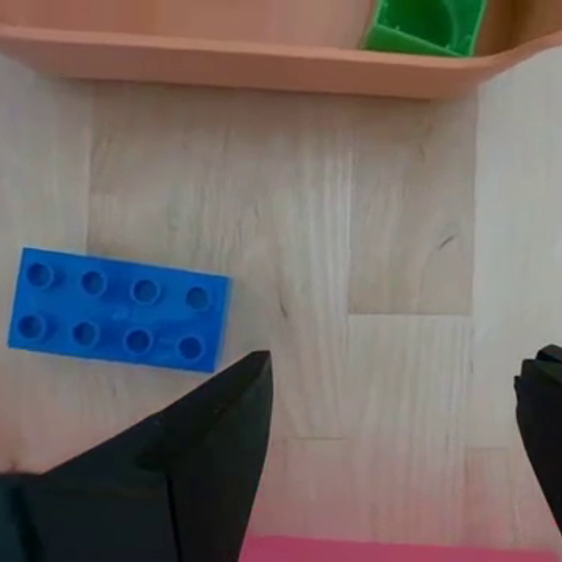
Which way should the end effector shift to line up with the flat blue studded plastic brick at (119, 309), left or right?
My answer: left.

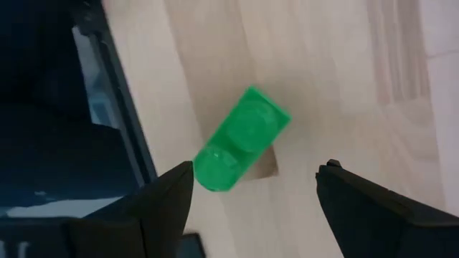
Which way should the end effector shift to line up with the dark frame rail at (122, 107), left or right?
My answer: left.

